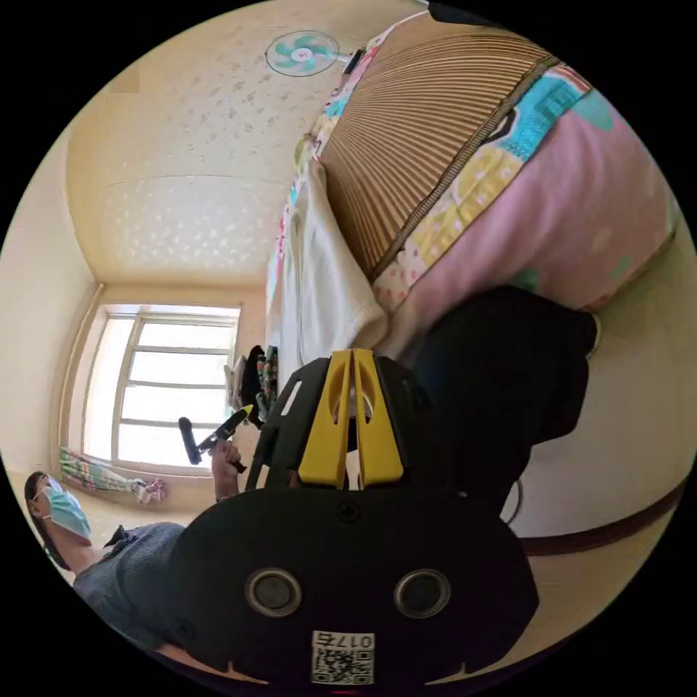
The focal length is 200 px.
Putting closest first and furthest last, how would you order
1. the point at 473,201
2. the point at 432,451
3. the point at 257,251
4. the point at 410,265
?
the point at 432,451 → the point at 473,201 → the point at 410,265 → the point at 257,251

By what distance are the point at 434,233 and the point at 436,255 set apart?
0.066ft

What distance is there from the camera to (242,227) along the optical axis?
141.8 centimetres

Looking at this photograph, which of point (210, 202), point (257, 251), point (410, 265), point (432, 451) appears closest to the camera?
point (432, 451)

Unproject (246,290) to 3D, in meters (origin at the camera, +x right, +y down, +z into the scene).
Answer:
(-1.141, -0.744, 2.091)

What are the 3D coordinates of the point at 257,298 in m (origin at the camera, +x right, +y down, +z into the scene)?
(-1.000, -0.634, 2.106)

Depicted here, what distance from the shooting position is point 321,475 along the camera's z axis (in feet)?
0.19

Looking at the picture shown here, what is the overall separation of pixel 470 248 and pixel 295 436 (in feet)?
0.53

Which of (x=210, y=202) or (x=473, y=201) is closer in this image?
(x=473, y=201)

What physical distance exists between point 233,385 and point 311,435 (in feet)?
3.10

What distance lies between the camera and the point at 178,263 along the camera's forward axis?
1524 millimetres

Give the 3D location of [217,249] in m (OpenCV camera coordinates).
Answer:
(-1.221, -1.001, 1.545)

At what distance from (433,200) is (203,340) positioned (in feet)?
7.94

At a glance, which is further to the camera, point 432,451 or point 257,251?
point 257,251

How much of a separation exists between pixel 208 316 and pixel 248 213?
1.22 metres

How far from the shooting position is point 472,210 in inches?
4.17

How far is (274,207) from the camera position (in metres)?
1.32

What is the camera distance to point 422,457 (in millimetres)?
62

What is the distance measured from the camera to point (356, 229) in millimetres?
266

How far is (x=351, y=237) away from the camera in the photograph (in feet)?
0.93

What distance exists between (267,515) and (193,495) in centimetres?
212.8

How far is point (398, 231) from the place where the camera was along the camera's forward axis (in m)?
0.18

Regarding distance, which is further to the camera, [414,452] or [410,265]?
[410,265]
